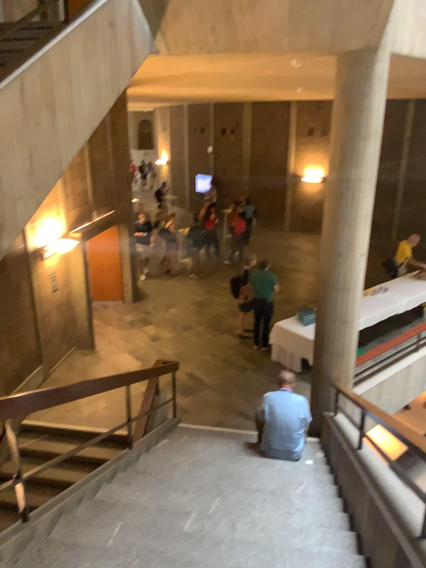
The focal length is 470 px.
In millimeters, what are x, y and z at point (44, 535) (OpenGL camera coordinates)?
(-970, -1487, -2727)

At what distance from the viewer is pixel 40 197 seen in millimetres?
2949

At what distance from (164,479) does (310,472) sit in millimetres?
1337

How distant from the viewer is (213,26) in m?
4.67

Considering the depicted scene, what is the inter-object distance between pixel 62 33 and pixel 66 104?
1.44 ft

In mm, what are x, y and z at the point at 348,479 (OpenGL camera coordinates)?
(1035, -1531, -3582)

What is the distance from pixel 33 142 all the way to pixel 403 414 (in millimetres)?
2671

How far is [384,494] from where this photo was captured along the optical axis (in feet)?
9.20

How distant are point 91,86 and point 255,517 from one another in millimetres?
3287

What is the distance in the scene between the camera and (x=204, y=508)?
10.8ft

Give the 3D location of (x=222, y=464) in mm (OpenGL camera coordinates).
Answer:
(90, -1717, -4352)

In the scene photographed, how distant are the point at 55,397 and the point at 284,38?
3.95 metres

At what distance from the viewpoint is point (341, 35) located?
443cm

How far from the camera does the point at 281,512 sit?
3.29 m

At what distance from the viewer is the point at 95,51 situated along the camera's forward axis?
3.54m

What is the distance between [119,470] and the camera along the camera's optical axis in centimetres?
390

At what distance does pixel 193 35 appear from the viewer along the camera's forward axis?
483 centimetres
